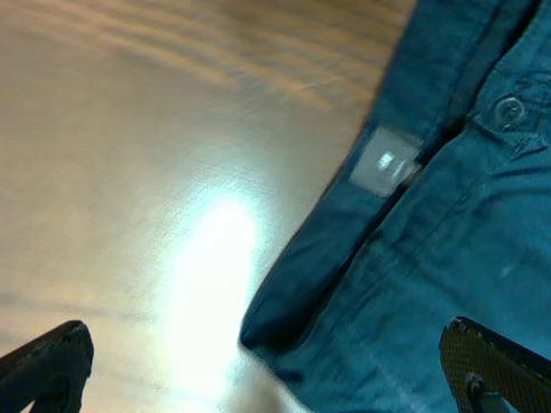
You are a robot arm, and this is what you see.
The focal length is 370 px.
Along the gripper's pointing direction, would the grey sewn-in label at x=387, y=165 lie beyond a 6.5 cm advance? (Y/N) Y.
Could you work out how far sideways the hand must move to line up with the garment at x=491, y=244, in centimetres? Leave out the unit. Count right as positive. 15
Test item: indicate whether the grey sewn-in label at x=387, y=165 is located left or right of the gripper. right
After going 29 cm forward, am I still short of the garment at x=491, y=244? (Y/N) N.
